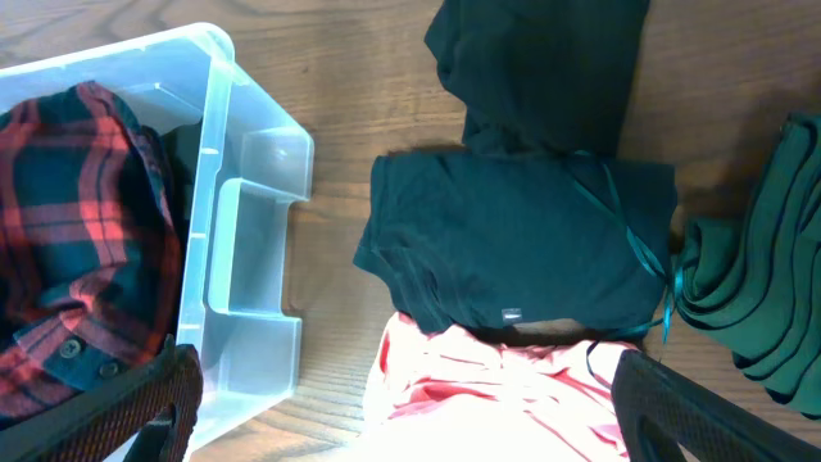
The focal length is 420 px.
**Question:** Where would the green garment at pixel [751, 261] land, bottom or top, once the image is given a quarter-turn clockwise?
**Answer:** bottom

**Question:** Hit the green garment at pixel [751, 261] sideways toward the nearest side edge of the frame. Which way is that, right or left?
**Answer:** right

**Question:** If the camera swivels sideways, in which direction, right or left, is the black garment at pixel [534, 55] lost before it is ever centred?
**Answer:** left

